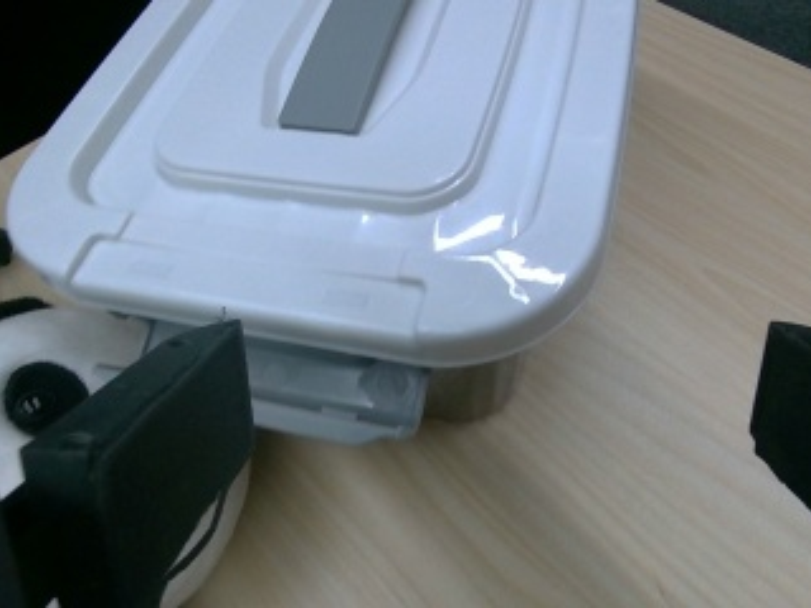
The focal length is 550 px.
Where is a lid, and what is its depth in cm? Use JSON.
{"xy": [320, 171], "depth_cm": 15.0}
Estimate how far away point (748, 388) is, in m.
0.243
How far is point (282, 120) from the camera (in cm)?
16.4
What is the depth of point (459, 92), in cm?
16.3
